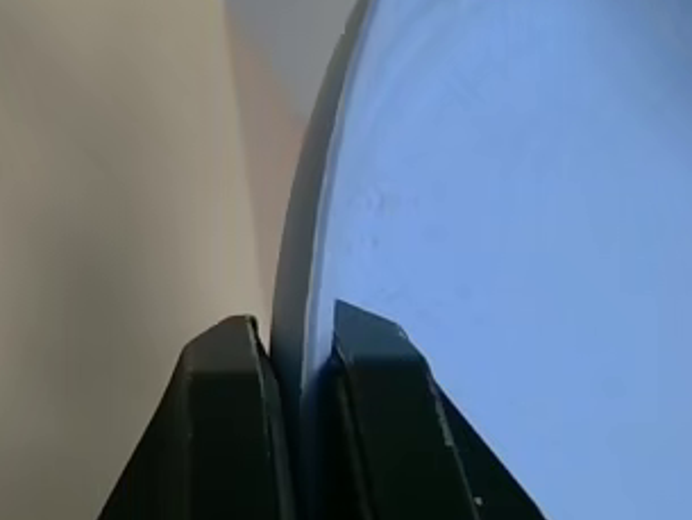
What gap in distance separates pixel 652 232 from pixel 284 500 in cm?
11.9

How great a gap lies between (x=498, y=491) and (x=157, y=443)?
0.088 ft

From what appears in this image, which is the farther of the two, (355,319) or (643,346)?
(643,346)

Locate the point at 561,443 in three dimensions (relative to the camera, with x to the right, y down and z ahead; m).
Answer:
(0.032, 0.028, 0.141)

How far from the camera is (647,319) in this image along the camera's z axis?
162 mm

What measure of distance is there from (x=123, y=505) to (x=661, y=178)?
0.131 meters

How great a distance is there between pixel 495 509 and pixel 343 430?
0.013 m

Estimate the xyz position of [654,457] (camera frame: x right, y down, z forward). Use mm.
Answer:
(49, 32, 155)

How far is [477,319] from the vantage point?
5.29 inches

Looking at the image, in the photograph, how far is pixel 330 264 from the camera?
0.083 metres

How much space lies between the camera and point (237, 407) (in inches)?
2.83

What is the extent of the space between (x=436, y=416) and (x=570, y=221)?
0.280 ft

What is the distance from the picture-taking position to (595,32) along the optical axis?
0.160 metres

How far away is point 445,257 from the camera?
13.2 centimetres

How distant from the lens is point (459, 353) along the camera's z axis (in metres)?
0.130

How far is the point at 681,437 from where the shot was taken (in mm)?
162

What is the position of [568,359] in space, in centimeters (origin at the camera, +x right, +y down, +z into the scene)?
(3.3, 1.5, 14.5)

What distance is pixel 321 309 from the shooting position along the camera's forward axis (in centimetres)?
8.1
